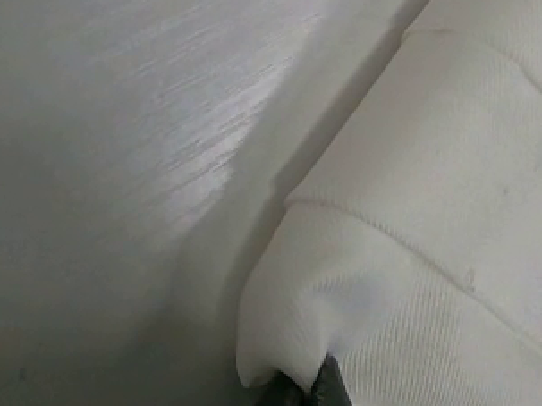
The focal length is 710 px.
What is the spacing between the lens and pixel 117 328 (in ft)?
0.40

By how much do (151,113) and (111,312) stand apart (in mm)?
34

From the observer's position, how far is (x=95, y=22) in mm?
109

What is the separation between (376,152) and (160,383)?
6.1 centimetres

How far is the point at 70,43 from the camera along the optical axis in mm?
107

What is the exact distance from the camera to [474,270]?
16.1cm

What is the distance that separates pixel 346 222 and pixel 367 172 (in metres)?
0.01

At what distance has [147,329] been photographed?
125mm

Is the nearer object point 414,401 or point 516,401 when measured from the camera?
point 414,401

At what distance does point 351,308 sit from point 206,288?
0.097 feet

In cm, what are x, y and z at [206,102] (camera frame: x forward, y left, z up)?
(12.2, 1.1, 1.6)

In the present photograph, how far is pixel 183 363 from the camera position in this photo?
131mm

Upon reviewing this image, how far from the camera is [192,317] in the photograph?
0.13 meters

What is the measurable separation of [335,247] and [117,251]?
4.1 cm

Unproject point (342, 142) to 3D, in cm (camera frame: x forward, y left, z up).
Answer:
(14.0, -1.4, 1.2)

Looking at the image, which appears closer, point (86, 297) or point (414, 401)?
point (86, 297)

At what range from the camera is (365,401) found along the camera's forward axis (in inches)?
5.86

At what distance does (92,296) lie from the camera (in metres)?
0.12

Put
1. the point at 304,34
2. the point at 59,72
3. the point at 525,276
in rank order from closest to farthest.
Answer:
1. the point at 59,72
2. the point at 304,34
3. the point at 525,276

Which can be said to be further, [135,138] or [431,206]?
[431,206]

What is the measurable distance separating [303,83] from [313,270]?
1.36 inches

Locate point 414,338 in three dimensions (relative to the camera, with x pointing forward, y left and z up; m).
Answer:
(0.150, -0.031, -0.030)

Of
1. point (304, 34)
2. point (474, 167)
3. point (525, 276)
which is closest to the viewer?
point (304, 34)
